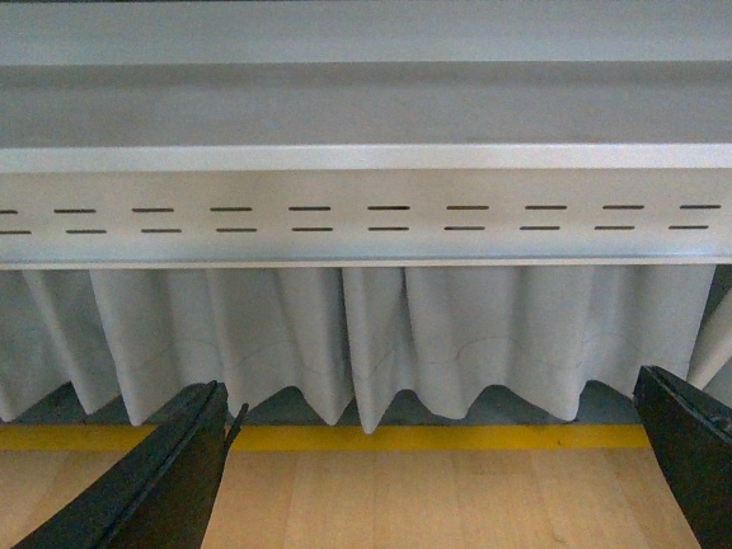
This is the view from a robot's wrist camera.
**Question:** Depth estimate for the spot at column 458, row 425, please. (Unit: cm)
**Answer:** About 84.9 centimeters from the camera.

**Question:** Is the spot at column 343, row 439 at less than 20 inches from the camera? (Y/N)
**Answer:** N

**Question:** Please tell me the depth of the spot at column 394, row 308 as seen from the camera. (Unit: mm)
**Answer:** That's 707 millimeters.

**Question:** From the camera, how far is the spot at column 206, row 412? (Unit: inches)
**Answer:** Its depth is about 3.5 inches.

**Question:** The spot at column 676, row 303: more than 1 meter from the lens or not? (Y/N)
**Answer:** N

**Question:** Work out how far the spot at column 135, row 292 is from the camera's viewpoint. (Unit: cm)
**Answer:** Maybe 69.8 centimeters.

